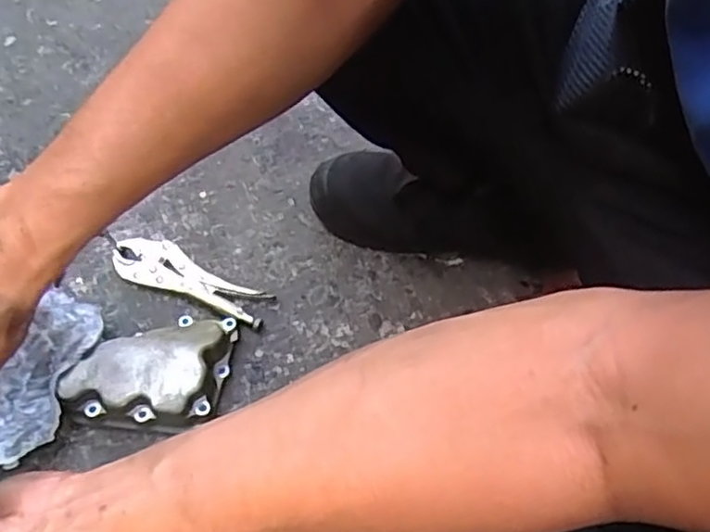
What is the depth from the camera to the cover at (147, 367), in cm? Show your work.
Opposite edges: (57, 394), (238, 336)
Physical span across the view ~ 17.6 cm
Span in the image = sqrt((238 - 57)**2 + (394 - 336)**2) = 190 px
Focal length ~ 670 px
Distance from the camera = focal length * physical span / span in the image = 670 * 17.6 / 190 = 62.1 cm
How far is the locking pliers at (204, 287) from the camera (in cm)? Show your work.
Opposite edges: (114, 241), (268, 299)
Physical span across the view ~ 16.8 cm
Span in the image = sqrt((268 - 114)**2 + (299 - 241)**2) = 165 px
Distance from the camera = focal length * physical span / span in the image = 670 * 16.8 / 165 = 68.2 cm
